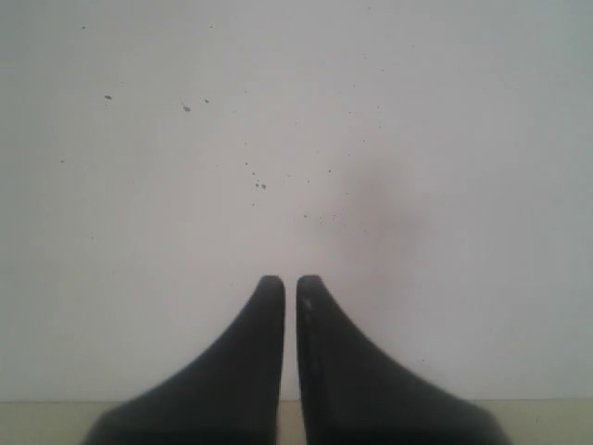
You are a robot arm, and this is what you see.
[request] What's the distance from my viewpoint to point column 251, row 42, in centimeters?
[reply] 59.1
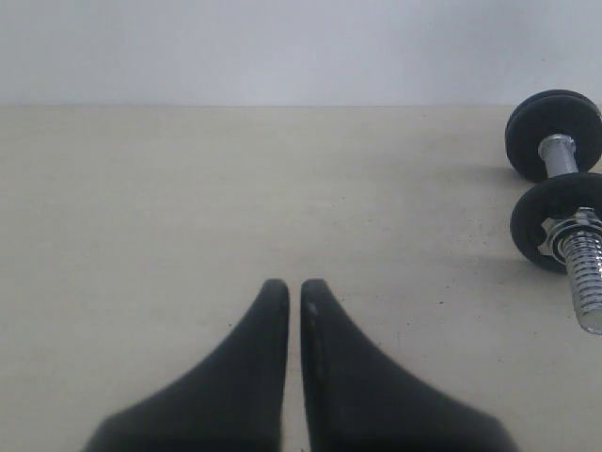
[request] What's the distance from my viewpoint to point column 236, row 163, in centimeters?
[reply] 52.9
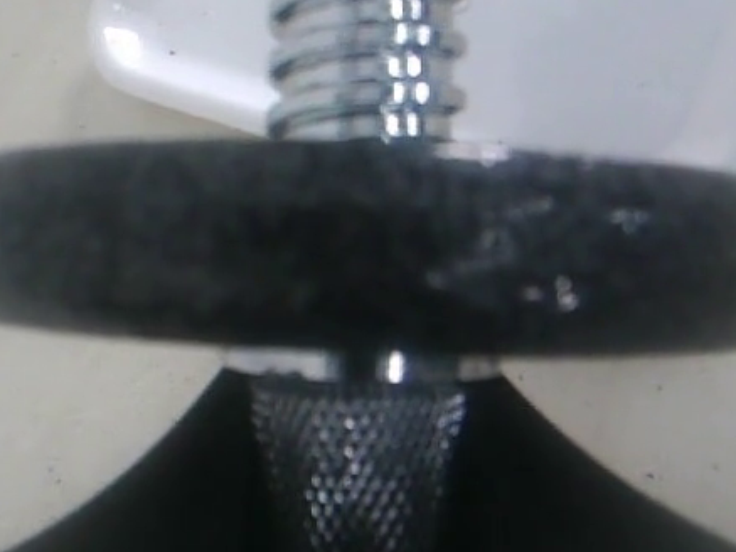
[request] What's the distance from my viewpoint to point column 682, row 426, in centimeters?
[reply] 16.8
